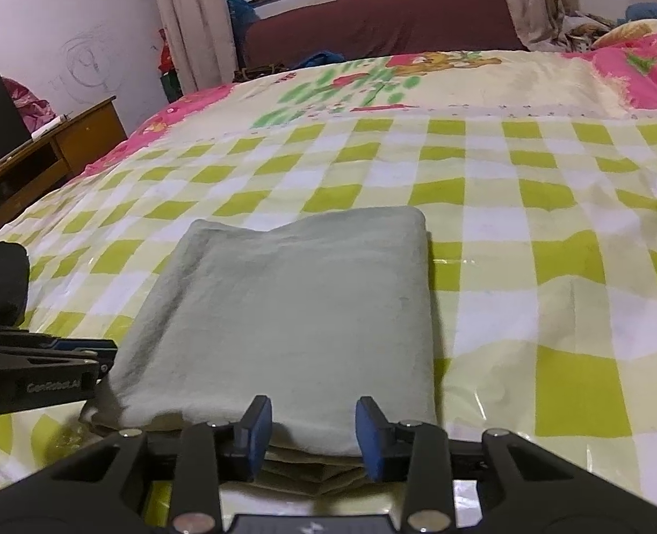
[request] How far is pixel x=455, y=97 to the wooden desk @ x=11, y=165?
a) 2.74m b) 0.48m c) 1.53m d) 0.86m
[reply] c)
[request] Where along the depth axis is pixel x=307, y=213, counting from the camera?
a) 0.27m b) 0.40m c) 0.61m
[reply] b)
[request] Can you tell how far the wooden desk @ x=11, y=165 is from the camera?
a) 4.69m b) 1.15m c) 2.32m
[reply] b)
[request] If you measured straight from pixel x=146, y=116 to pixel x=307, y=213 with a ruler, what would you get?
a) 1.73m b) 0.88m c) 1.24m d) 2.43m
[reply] d)
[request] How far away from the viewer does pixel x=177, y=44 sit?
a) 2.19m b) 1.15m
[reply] a)
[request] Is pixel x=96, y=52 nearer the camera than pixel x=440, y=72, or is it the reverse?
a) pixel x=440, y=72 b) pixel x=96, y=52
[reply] a)
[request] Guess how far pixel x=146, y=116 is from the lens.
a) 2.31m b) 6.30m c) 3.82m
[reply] a)
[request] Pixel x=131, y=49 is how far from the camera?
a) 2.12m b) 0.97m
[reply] a)
